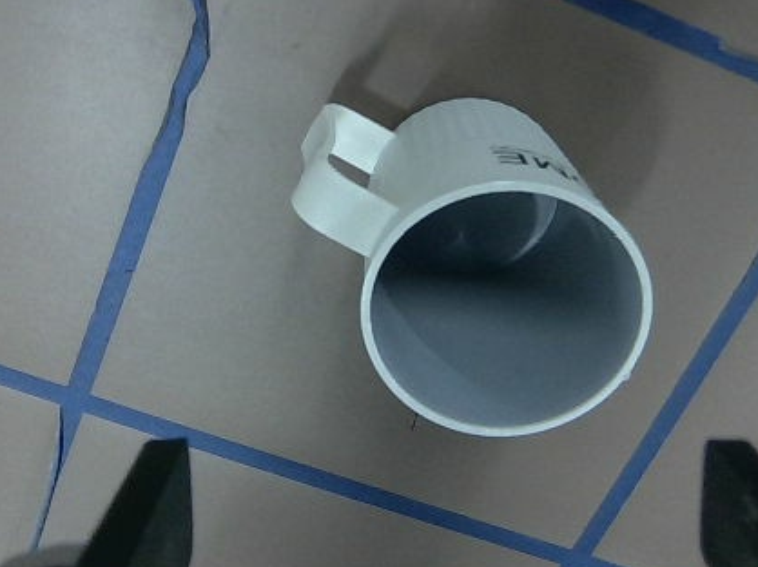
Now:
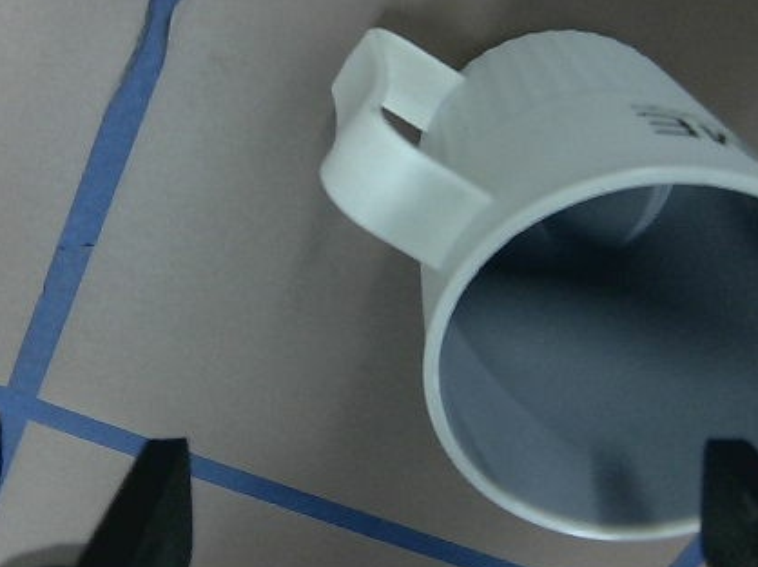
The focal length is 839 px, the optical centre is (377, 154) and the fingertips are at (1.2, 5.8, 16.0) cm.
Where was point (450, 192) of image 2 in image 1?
[374, 207]
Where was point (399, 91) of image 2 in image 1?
[347, 145]
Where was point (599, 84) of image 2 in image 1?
[475, 133]
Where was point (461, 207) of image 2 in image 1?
[380, 215]
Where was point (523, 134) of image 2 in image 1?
[424, 162]
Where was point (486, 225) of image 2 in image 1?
[393, 224]
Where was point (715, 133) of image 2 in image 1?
[542, 161]
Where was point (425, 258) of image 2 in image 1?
[359, 250]
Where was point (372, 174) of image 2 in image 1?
[323, 199]
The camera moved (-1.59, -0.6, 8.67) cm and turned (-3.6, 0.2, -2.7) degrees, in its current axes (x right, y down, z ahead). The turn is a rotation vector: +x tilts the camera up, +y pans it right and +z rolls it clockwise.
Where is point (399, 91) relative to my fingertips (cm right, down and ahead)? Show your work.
Match in image 1: (347, 145)
Lens distortion: small
Corrected for the turn = (347, 145) rotated by (3.6, -0.2, 2.7) degrees = (346, 91)
Disparity in x = 346 - 399 = -53 px
Pixels from centre = 346 - 377 = -31 px
Depth = (focal length * move right - pixels from centre * move ahead) / disparity = (839 * (-1.59) - (-31) * 8.67) / (-53) = (-1334.01 - (-268.77)) / (-53) = -1065.24 / (-53) = 20.1 cm
Right of the camera = (x - centre x) * depth / focal length = (399 - 377) * 20.1 / 839 = 0.5 cm
Down from the camera = (y - centre y) * depth / focal length = (91 - 154) * 20.1 / 839 = -1.5 cm
From the fingertips = (right, down, depth) - fingertips = (0.5, -1.5, 20.1) - (1.2, 5.8, 16.0) = (-0.7, -7.3, 4.1) cm
Would the fingertips close on that exact spot? no
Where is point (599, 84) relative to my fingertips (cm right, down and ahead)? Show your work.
Match in image 1: (475, 133)
Lens distortion: small
Corrected for the turn = (475, 133) rotated by (3.6, -0.2, 2.7) degrees = (474, 85)
Disparity in x = 474 - 599 = -125 px
Pixels from centre = 474 - 377 = 97 px
Depth = (focal length * move right - pixels from centre * move ahead) / disparity = (839 * (-1.59) - 97 * 8.67) / (-125) = (-1334.01 - 840.99) / (-125) = -2175 / (-125) = 17.4 cm
Right of the camera = (x - centre x) * depth / focal length = (599 - 377) * 17.4 / 839 = 4.6 cm
Down from the camera = (y - centre y) * depth / focal length = (84 - 154) * 17.4 / 839 = -1.5 cm
From the fingertips = (right, down, depth) - fingertips = (4.6, -1.5, 17.4) - (1.2, 5.8, 16.0) = (3.4, -7.3, 1.4) cm
Would the fingertips close on that exact spot? no
